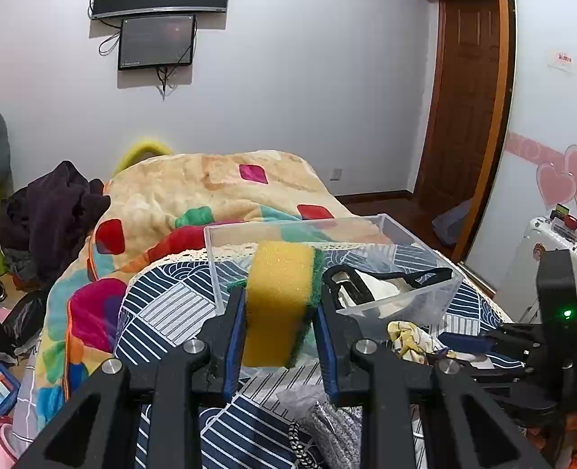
how far away is point [482, 274] from the camera in this shot
[centimetres] Leave out the unit.
=> 121
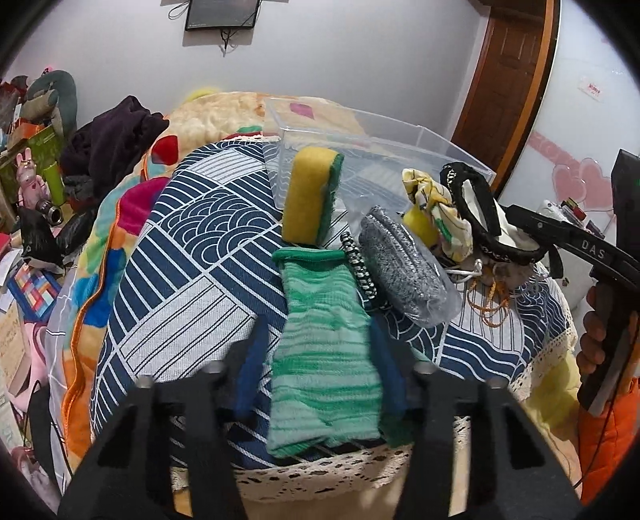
how far away is point [248, 144] from the camera in this shot
[centimetres] Leave out the unit.
=> 31
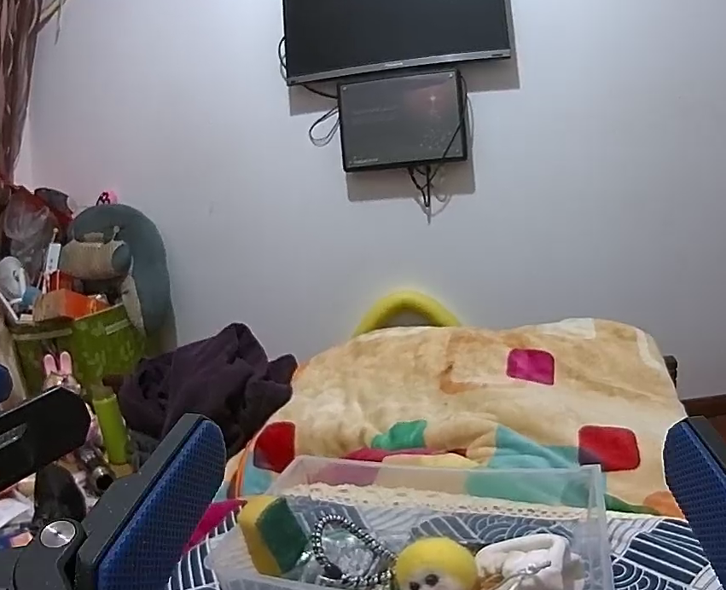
how far away is point [316, 289] from the camera in this shot
[centimetres] Leave out the unit.
=> 181
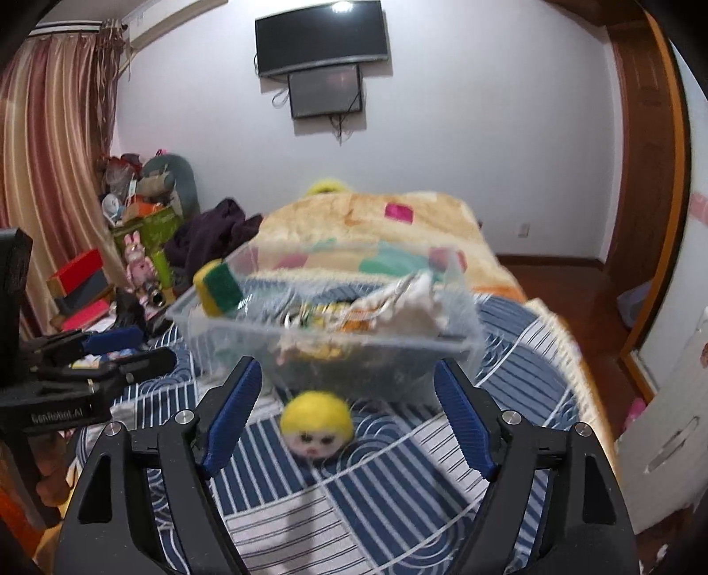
how far away is point [269, 68] from the camera in this shot
[centimetres] Leave out the unit.
=> 109
